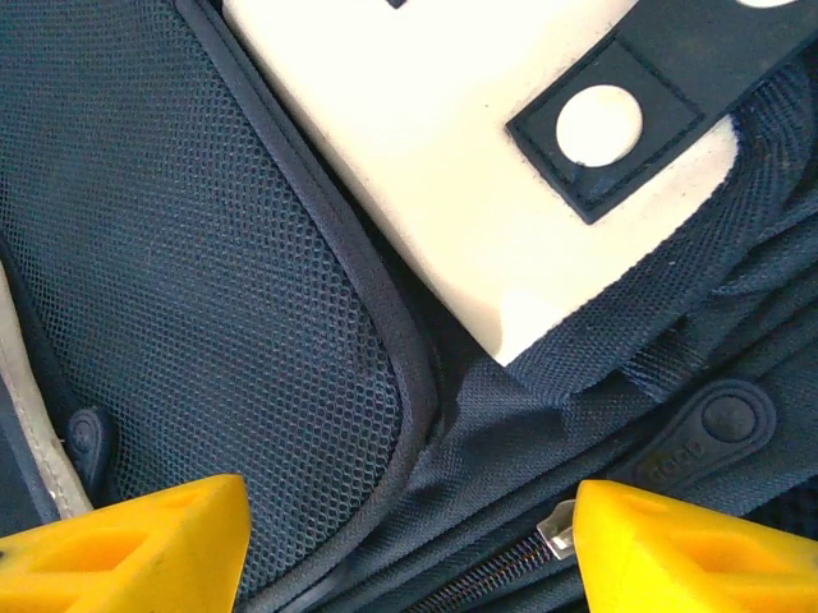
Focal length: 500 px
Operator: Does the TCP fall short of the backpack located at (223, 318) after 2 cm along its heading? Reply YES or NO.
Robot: YES
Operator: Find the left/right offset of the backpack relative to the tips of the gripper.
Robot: left by 4.5 cm
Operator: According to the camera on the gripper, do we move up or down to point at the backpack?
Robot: up
